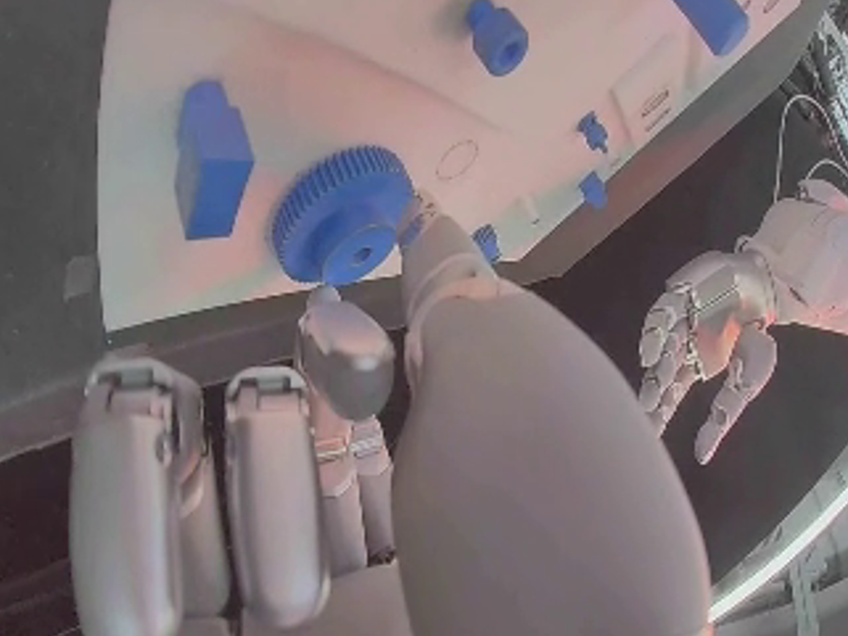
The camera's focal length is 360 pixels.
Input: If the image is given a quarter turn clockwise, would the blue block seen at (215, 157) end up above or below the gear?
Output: above
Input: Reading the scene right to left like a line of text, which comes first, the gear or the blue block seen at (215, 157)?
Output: the gear
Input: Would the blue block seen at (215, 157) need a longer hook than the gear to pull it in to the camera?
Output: no
